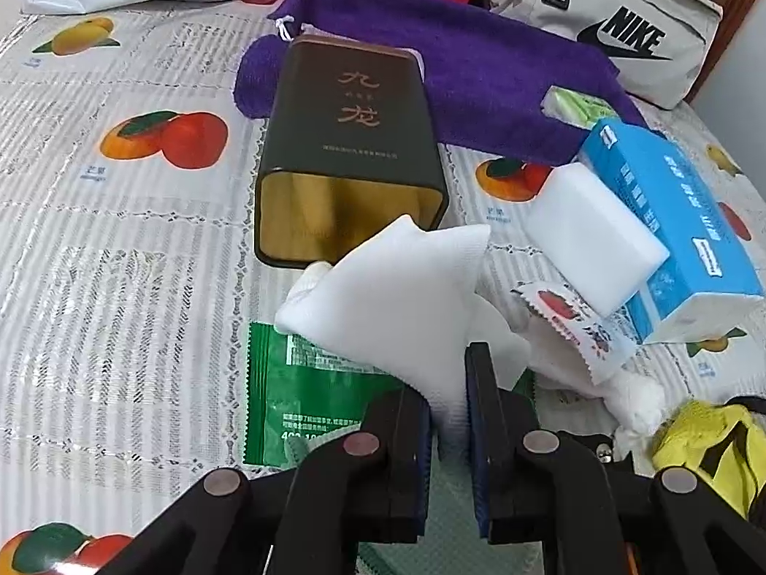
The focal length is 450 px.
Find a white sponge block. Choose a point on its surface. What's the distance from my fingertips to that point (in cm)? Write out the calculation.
Where the fingertips would meet: at (444, 358), depth ≈ 13.1 cm
White sponge block: at (596, 235), depth ≈ 23.4 cm
Ahead = object depth − fingertip depth = 23.4 − 13.1 = 10.3 cm
Right of the fingertips ≈ 8.2 cm
Down from the fingertips ≈ -3.8 cm
Straight-line distance = √(ahead² + right² + down²) = √(10.3² + 8.2² + (-3.8)²) = 13.7 cm
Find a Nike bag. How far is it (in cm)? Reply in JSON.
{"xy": [607, 5], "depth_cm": 44.7}
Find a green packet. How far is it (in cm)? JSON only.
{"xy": [301, 392], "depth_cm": 15.7}
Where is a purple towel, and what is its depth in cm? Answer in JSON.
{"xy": [491, 71], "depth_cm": 40.7}
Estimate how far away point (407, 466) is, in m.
0.074
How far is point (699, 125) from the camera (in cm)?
58.6
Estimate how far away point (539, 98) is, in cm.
40.1
